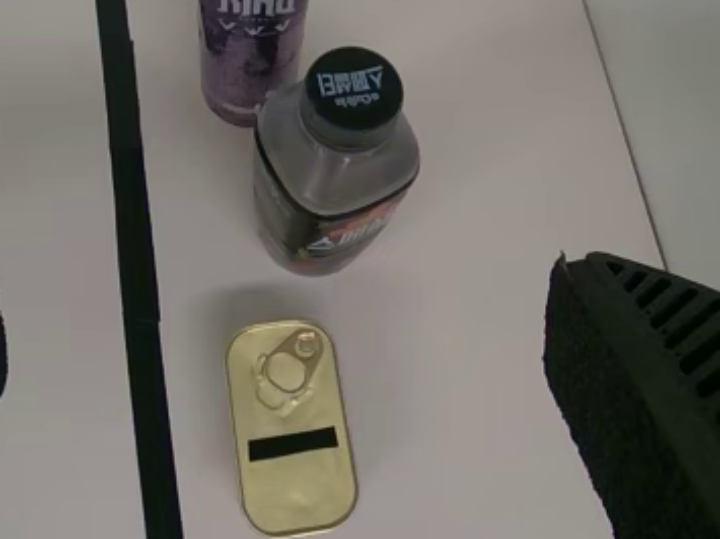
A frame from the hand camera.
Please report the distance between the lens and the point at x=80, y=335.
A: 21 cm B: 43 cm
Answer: B: 43 cm
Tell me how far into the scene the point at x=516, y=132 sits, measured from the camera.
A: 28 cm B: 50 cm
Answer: B: 50 cm
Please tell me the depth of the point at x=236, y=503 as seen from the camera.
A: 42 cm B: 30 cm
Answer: A: 42 cm
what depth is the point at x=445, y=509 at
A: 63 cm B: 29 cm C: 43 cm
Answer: C: 43 cm
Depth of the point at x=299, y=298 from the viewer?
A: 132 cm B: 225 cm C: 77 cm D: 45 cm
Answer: D: 45 cm
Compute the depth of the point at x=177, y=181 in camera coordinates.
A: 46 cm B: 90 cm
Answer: A: 46 cm
